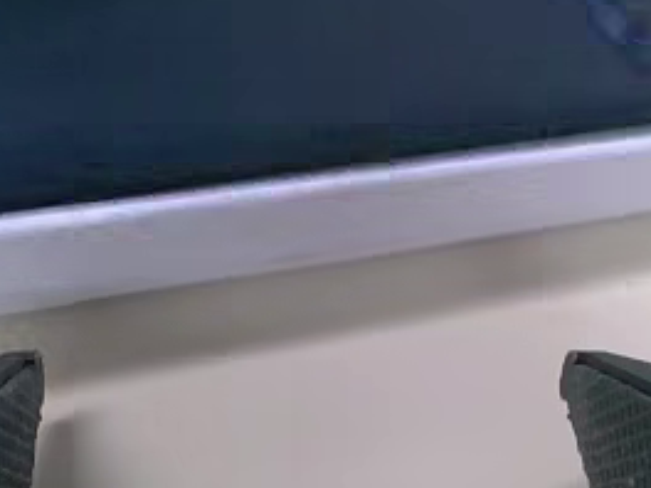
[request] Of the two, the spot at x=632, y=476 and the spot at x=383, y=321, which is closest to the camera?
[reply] The spot at x=632, y=476
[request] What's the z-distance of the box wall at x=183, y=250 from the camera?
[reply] 4.5 inches
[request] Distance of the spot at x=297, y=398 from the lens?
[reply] 4.7 inches
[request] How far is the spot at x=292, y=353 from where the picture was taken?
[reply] 4.8 inches
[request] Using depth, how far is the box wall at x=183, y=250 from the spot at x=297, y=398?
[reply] 0.9 inches
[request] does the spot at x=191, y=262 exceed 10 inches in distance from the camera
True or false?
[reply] False
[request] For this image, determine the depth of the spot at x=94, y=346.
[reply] 4.4 inches
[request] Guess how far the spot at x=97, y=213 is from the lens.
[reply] 4.0 inches
